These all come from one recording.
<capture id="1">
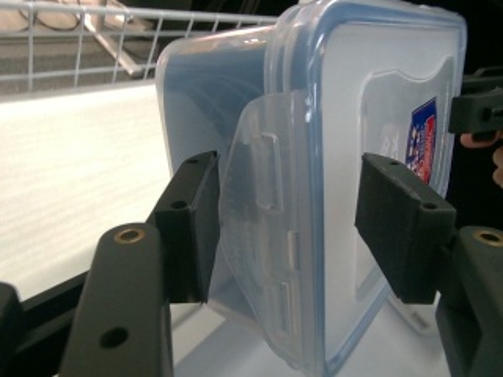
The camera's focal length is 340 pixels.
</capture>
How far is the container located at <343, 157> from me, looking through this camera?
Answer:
13.1 cm
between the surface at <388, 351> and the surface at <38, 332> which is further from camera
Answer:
the surface at <388, 351>
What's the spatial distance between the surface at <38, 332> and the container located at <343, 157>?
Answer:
10.8 cm
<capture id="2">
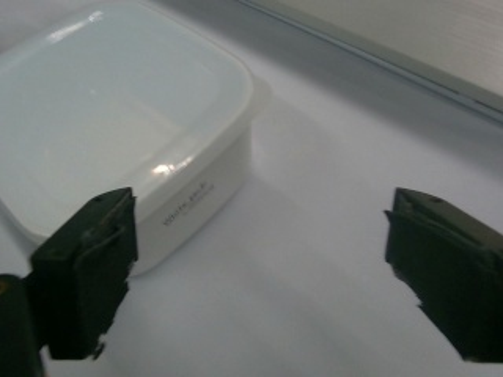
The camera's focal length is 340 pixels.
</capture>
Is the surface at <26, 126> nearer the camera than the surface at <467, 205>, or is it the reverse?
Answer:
the surface at <26, 126>
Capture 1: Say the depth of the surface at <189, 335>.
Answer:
32.9 cm
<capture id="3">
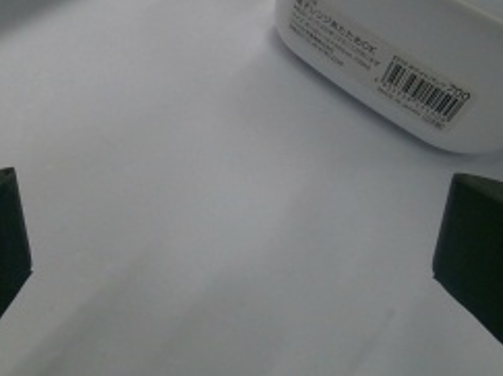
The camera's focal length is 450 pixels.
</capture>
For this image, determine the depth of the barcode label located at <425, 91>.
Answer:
15.4 cm
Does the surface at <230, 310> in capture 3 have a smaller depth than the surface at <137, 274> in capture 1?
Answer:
no
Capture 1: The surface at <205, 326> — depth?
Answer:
34.1 cm
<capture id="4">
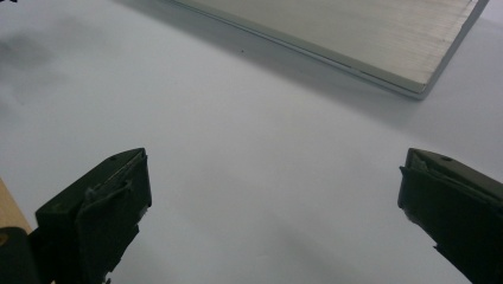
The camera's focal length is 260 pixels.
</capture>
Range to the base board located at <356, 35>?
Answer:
24.5 cm
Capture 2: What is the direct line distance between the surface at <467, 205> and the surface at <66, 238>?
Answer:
19.0 cm
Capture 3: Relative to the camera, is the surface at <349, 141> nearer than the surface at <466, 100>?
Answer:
no
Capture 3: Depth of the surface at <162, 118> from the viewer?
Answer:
16.6 cm
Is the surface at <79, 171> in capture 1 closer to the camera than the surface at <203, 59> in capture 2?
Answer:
no
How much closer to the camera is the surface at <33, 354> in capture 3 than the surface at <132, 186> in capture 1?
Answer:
31.3 cm
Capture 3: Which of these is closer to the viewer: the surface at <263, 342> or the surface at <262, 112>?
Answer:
the surface at <263, 342>
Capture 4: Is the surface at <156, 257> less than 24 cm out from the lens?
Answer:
yes
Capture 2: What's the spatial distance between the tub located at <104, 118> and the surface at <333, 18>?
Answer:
18.3 cm
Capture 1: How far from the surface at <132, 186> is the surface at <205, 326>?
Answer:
19.3 cm
